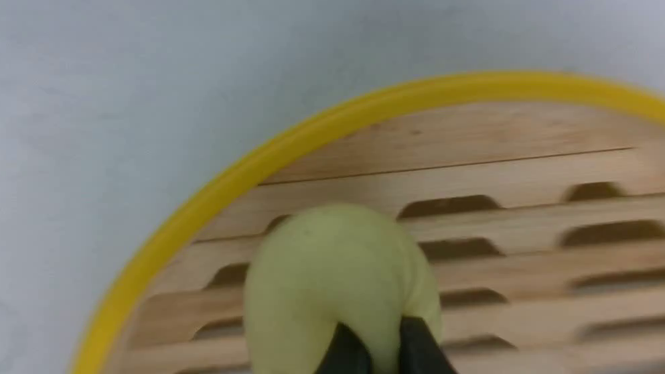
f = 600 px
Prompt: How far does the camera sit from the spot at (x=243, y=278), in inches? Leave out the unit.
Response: 6.9

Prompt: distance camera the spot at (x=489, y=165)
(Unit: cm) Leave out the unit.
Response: 18.0

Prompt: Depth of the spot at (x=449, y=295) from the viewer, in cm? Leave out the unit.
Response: 18.3

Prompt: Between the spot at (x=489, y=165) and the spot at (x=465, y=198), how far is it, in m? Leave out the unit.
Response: 0.012

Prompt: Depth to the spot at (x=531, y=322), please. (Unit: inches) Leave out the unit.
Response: 7.3

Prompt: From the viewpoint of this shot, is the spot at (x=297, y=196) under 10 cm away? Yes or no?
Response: No.

